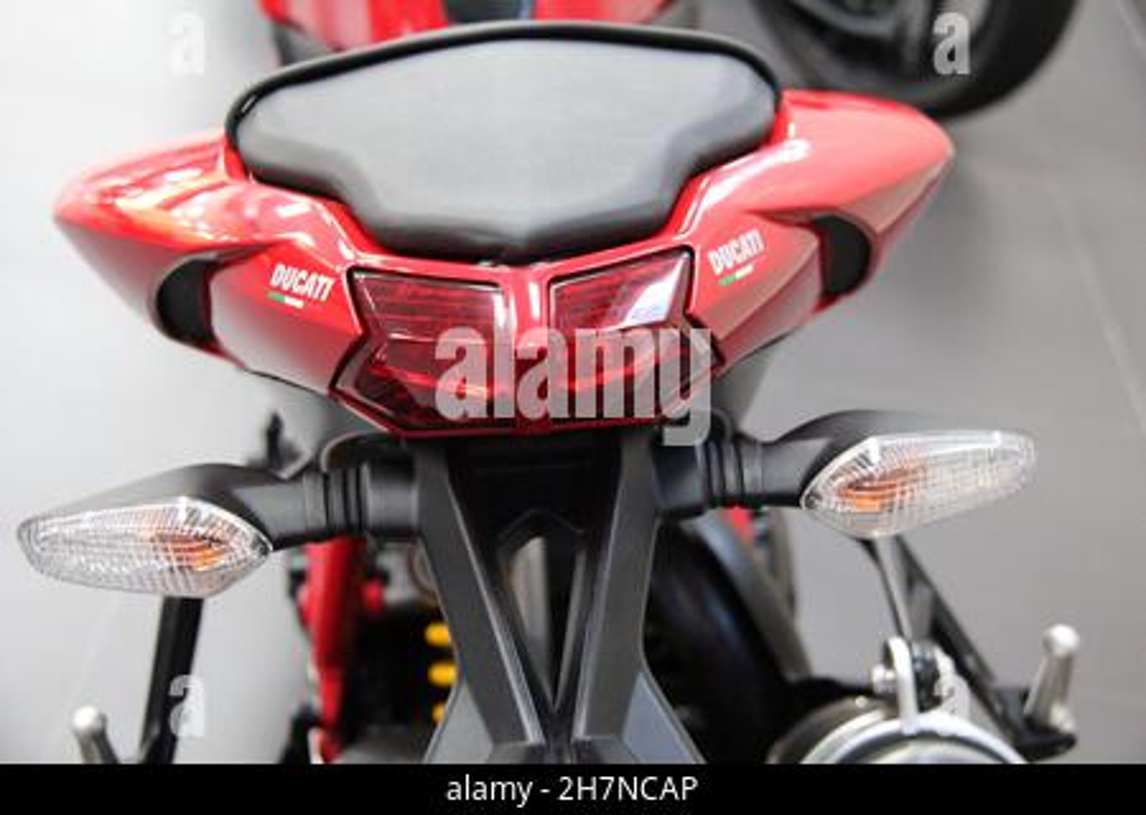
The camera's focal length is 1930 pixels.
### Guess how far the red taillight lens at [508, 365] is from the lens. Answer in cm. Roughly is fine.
85

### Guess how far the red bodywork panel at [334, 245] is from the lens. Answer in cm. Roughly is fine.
86

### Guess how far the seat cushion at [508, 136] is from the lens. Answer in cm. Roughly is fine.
88

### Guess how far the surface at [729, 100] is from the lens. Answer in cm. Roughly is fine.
92

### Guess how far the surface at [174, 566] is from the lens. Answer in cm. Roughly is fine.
89

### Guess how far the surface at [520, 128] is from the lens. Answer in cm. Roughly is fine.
88

